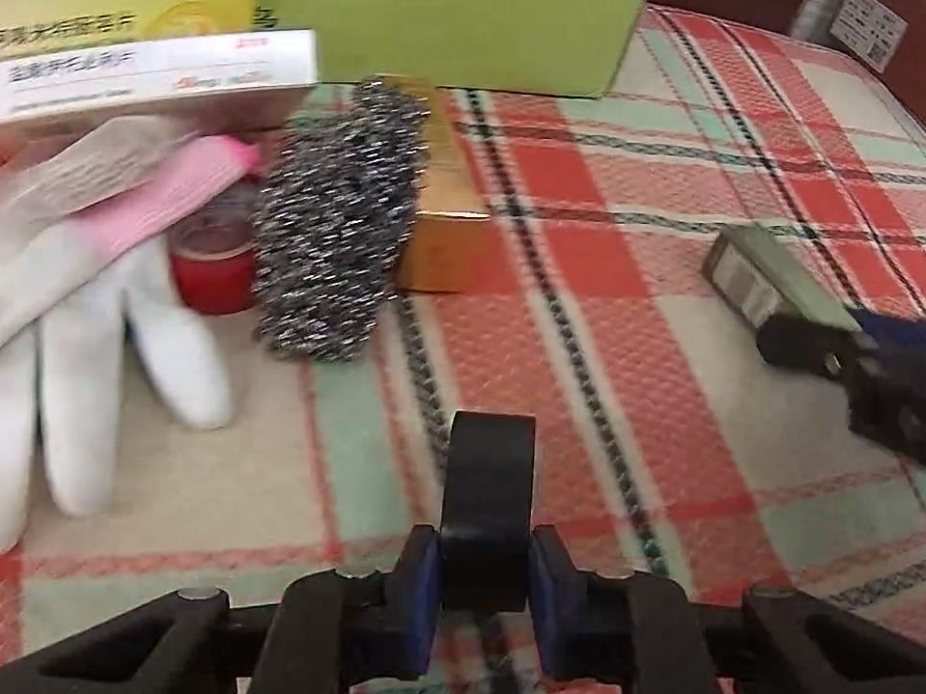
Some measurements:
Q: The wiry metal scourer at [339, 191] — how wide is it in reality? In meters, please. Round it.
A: approx. 0.04 m
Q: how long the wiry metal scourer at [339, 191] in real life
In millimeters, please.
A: approx. 79 mm
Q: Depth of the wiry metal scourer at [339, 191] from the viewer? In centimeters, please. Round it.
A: approx. 18 cm
